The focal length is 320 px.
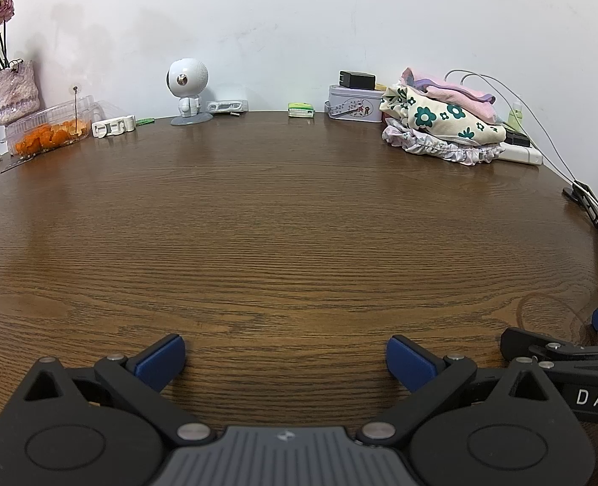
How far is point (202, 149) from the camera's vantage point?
0.42 metres

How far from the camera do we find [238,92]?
60.9 centimetres

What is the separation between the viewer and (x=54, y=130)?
1.662ft

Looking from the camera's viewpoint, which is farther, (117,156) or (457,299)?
(117,156)

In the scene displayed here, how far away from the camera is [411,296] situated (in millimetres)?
183

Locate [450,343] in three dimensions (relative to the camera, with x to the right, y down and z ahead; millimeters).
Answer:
(84, 54, 154)

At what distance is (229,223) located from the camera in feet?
0.81

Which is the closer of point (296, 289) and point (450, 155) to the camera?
point (296, 289)

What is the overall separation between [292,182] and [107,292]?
205 millimetres

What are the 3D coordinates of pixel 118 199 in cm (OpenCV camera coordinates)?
(-18.4, -4.7, 28.5)

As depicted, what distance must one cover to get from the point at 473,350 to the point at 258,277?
0.443 ft

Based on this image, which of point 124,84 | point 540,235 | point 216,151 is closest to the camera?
point 540,235

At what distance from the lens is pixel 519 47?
1.638ft

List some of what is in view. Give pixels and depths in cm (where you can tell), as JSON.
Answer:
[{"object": "brown wooden table", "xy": [280, 230], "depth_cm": 23.9}, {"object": "flower vase", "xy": [15, 92]}, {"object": "tin", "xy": [354, 103], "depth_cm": 56.9}]

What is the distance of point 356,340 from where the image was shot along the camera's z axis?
156 mm

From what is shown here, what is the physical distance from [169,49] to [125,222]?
50.5 cm

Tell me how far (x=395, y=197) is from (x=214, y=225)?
6.78 inches

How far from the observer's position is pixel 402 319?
168 mm
